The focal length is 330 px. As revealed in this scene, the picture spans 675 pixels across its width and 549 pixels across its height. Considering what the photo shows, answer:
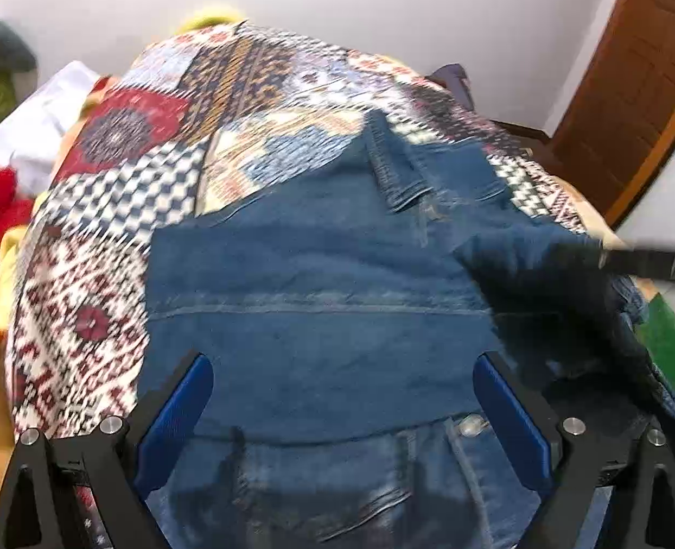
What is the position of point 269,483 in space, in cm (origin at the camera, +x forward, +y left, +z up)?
(18.3, 4.4, -13.6)

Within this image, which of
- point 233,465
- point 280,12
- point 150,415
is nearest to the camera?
point 150,415

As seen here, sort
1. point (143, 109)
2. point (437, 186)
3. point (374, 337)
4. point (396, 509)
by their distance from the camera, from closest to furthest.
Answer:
point (396, 509), point (374, 337), point (437, 186), point (143, 109)

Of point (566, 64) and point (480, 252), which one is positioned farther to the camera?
point (566, 64)

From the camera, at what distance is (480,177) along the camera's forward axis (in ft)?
1.160

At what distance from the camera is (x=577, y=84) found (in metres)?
1.506

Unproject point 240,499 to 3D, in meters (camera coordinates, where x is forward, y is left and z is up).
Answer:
(0.170, 0.062, -0.143)

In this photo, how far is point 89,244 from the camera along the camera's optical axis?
26.8 centimetres

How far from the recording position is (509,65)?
145.3 cm

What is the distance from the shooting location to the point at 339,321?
9.72 inches

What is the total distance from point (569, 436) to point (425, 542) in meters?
0.132

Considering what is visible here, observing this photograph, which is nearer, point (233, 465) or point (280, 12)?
point (233, 465)

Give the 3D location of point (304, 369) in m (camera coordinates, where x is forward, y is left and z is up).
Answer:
(0.221, 0.023, -0.065)

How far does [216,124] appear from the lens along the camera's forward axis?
1.352ft

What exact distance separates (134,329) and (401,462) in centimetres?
25.1

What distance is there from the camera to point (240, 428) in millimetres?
208

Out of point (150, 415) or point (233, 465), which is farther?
point (233, 465)

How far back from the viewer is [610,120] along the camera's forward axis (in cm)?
133.2

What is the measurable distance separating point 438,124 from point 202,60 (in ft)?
1.410

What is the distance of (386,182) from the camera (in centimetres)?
30.4

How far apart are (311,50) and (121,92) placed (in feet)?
1.259

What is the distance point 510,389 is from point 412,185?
0.256 meters

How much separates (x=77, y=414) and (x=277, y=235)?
24.3 centimetres
